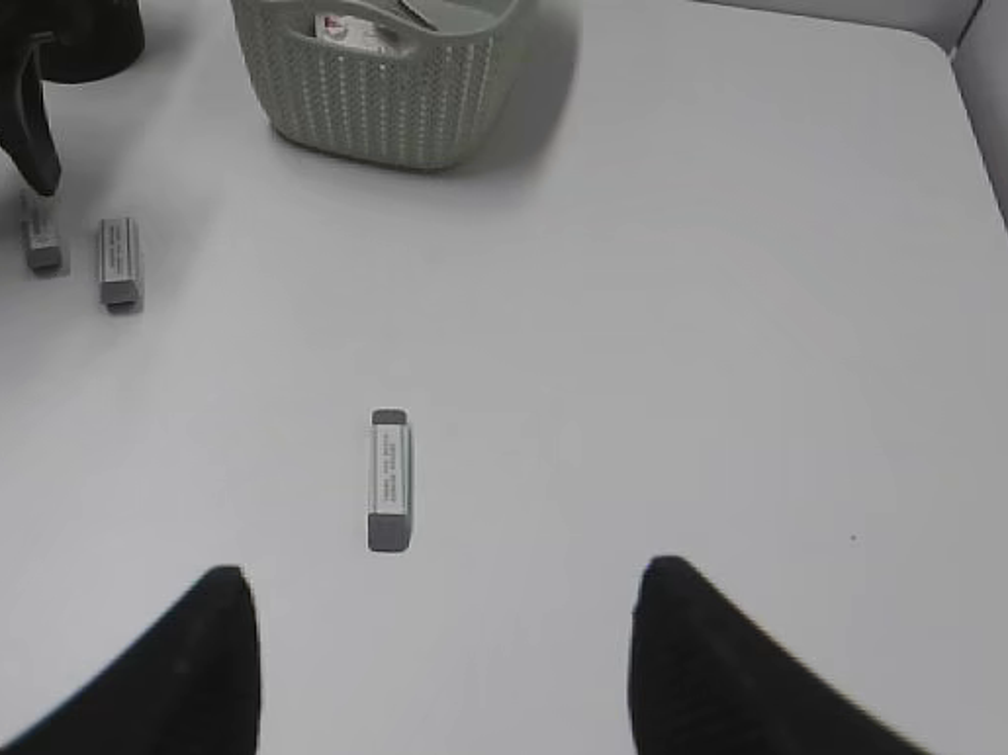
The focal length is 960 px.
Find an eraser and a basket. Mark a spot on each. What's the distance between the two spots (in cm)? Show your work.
Eraser: pixel (390, 517), depth ≈ 38.1 cm
Basket: pixel (415, 108), depth ≈ 48.5 cm
Offset in the image plane ≈ 19.7 cm
Depth offset = 48.5 − 38.1 = 10.4 cm
Total distance = √(offset in the image plane² + depth offset²) = √(19.7² + 10.4²) = 22.3 cm
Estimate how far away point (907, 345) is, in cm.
47.0
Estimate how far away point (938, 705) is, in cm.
35.9
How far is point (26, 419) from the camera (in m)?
0.409
